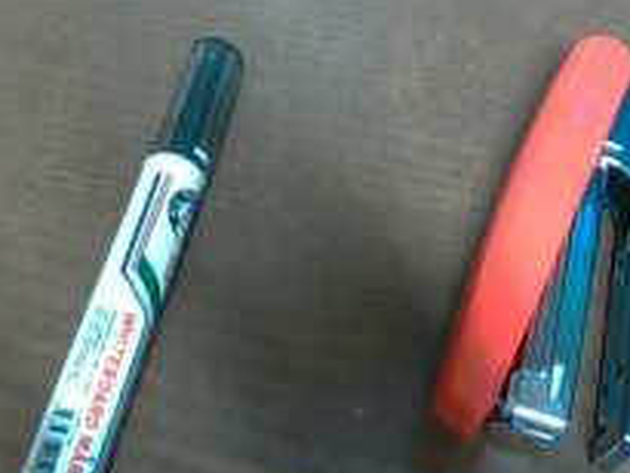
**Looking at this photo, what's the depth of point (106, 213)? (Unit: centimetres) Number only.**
23.7

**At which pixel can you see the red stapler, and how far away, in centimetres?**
(557, 274), 22.6 cm

